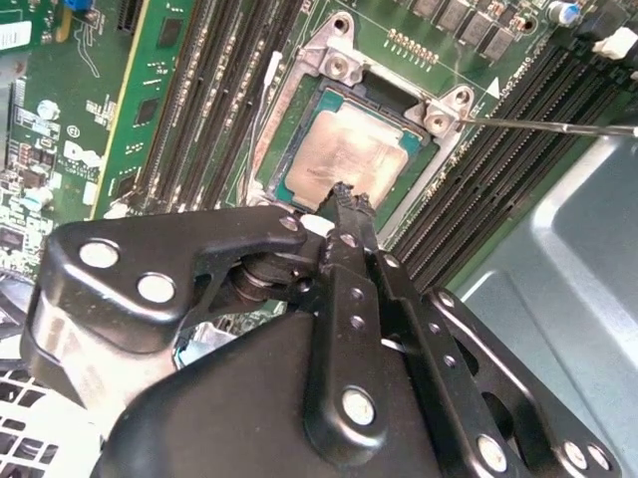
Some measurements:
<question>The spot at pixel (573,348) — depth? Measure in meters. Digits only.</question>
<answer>0.144</answer>
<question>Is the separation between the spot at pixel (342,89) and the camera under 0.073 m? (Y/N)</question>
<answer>N.</answer>
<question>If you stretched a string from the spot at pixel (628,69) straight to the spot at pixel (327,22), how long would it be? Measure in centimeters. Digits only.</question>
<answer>11.0</answer>
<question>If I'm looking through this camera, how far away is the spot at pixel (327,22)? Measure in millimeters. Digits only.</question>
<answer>143</answer>
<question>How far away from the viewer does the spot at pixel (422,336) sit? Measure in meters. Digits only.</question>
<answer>0.089</answer>
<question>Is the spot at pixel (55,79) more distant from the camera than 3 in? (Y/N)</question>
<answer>Y.</answer>
